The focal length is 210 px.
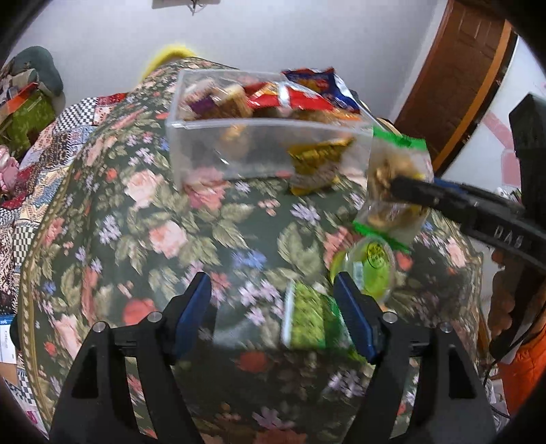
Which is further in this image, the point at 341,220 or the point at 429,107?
the point at 429,107

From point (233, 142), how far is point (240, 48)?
1.354 metres

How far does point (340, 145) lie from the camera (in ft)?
0.559

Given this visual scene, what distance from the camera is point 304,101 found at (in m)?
0.185

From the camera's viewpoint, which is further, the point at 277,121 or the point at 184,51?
the point at 184,51

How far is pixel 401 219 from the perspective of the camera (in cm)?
14.6

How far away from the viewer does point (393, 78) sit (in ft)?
4.676

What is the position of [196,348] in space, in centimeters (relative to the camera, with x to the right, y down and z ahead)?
(-5.4, 8.8, 11.9)

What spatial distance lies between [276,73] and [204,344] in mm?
331

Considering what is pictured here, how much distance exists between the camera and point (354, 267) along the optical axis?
0.459ft

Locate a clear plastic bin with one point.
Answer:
(259, 150)

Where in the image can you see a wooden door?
(457, 68)

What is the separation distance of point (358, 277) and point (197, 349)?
12.4cm

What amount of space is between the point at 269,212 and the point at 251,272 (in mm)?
60

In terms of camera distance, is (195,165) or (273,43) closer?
(195,165)

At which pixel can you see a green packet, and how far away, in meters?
(307, 318), 0.119 meters

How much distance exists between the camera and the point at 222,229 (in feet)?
0.578

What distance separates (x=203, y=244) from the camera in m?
0.166

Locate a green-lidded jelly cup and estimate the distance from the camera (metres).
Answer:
(372, 266), 0.140 metres

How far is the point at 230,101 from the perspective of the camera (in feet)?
0.631

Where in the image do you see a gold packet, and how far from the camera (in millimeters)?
(317, 164), 184 millimeters

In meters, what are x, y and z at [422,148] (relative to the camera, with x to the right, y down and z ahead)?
(0.129, -0.063, 0.140)
